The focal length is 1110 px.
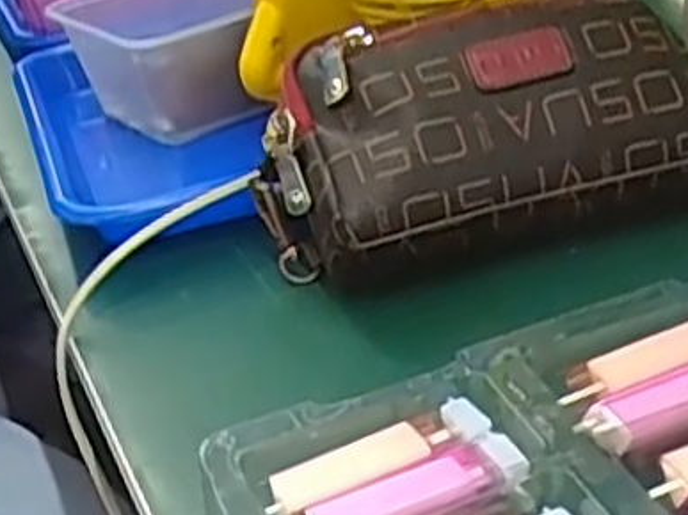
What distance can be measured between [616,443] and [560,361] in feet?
0.144

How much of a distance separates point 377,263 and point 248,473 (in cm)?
11.8

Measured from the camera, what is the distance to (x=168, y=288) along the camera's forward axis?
487 millimetres

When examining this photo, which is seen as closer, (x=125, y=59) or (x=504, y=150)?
(x=504, y=150)

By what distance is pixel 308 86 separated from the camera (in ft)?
1.483

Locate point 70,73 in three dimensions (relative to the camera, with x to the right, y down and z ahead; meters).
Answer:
(-0.169, -0.114, 0.705)

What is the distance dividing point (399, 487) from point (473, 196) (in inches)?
5.58

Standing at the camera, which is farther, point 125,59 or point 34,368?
point 34,368

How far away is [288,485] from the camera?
33.2 centimetres

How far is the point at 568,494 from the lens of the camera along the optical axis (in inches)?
12.52

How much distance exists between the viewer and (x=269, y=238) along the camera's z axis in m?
0.490

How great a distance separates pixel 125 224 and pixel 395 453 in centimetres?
19.6

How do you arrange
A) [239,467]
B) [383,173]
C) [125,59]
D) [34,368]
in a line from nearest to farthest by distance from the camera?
[239,467] < [383,173] < [125,59] < [34,368]

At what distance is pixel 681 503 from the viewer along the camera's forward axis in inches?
12.46

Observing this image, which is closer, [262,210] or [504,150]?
[504,150]

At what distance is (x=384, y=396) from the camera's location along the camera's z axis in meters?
0.356

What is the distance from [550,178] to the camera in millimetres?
434

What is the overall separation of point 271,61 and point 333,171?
105 millimetres

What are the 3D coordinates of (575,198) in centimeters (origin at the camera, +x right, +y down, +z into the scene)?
(9.3, -2.4, 44.2)

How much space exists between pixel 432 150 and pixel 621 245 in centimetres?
11.0

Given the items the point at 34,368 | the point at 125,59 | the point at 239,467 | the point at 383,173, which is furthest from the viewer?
the point at 34,368

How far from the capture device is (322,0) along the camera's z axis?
51.3 cm

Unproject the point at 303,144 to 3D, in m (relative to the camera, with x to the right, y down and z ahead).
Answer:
(-0.016, -0.045, 0.443)
